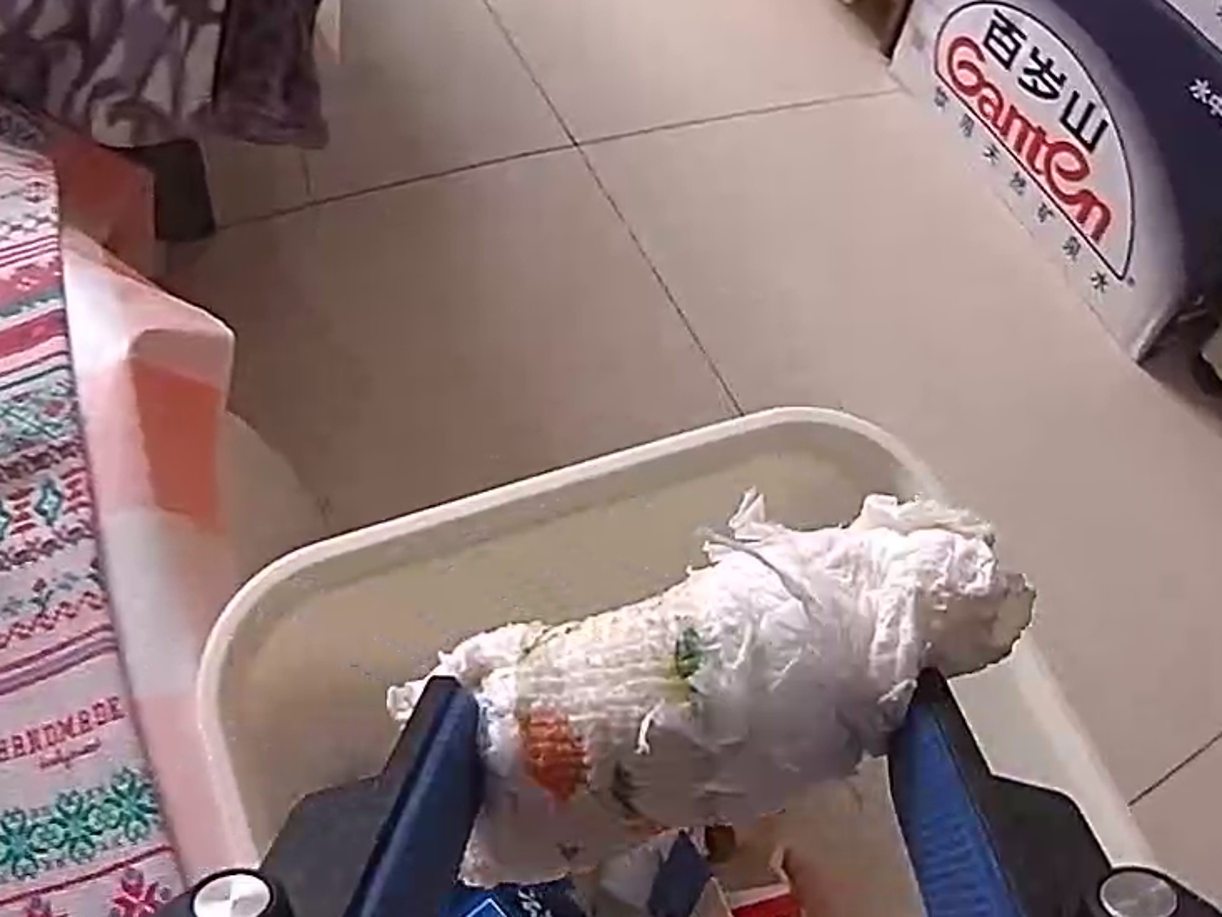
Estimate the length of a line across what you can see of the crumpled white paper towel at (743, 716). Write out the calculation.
Physical size ≈ 3.1 cm
Endpoints: (675, 584), (788, 803)
Size in the image = √((788 − 675)² + (803 − 584)²) = 246 px
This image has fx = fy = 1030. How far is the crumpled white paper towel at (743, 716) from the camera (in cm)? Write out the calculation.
Distance from the camera = focal length × physical size ÷ size in the image = 1030 × 3.1 ÷ 246 = 13.0 cm
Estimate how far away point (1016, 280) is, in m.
0.757
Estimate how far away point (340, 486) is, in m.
0.563
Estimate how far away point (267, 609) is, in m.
0.249
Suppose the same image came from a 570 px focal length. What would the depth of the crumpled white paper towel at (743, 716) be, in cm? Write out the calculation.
Distance from the camera = focal length × physical size ÷ size in the image = 570 × 3.1 ÷ 246 = 7.2 cm
